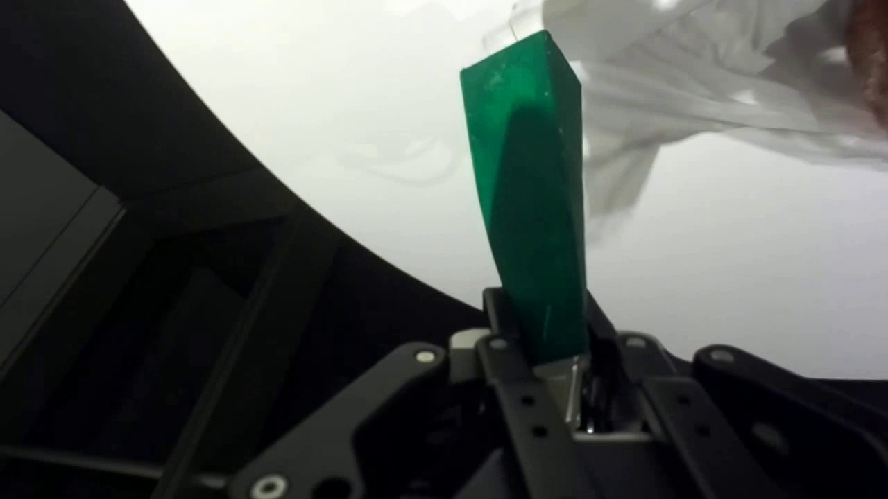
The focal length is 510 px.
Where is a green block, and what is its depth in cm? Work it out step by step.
Location: (522, 84)
Edges: (514, 44), (560, 358)
Apparent size = √((560 − 514)² + (358 − 44)²) = 317 px
Physical size ≈ 8.8 cm
Distance = focal length × physical size ÷ apparent size = 510 × 8.8 ÷ 317 = 14.2 cm
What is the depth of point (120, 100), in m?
1.61
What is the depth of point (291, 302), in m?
1.47
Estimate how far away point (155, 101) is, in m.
1.58
